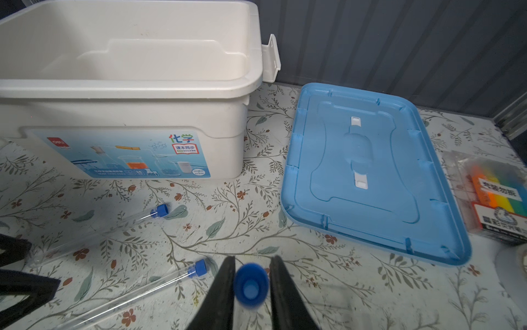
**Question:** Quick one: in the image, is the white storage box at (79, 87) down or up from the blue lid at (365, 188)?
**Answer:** up

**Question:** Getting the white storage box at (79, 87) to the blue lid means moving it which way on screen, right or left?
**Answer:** right

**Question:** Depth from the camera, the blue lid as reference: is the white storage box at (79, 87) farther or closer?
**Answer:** closer

